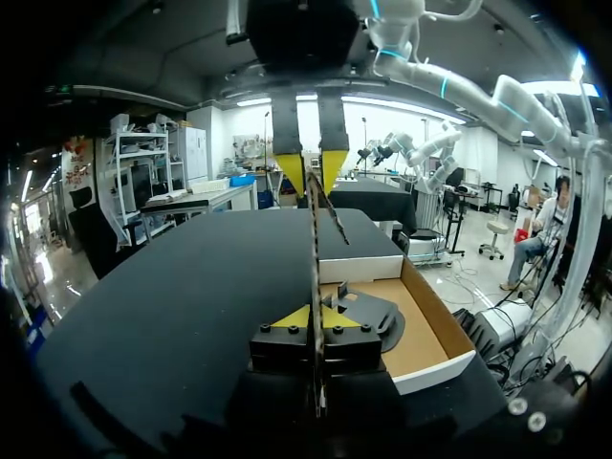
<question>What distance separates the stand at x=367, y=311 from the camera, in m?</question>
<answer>0.232</answer>
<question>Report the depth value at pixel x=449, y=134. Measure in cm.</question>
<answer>104.9</answer>
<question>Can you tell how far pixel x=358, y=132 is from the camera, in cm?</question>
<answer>412.2</answer>
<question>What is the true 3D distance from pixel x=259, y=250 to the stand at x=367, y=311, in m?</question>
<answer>0.283</answer>
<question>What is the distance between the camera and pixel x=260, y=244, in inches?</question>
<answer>18.3</answer>
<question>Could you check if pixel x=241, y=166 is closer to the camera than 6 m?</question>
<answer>Yep</answer>
